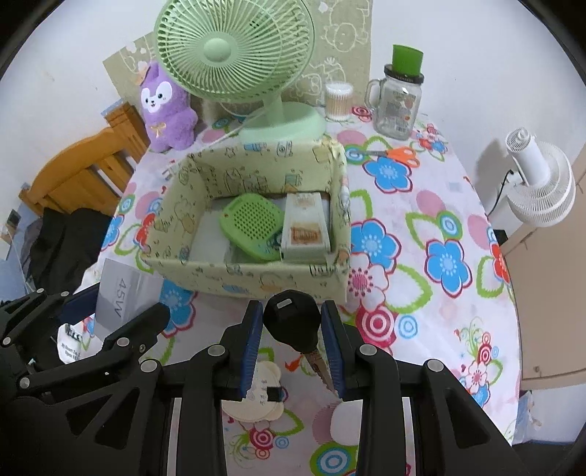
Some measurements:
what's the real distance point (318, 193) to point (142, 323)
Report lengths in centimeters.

Straight line: 24.9 cm.

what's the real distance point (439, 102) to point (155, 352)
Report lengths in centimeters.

Straight line: 77.0 cm.

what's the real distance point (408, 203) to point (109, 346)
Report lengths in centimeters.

Straight line: 36.1 cm.

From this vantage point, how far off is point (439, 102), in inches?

The depth is 15.2 in.

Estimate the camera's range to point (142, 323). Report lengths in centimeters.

Close to 10.0 cm.

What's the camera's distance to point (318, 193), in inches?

Around 11.3 in.

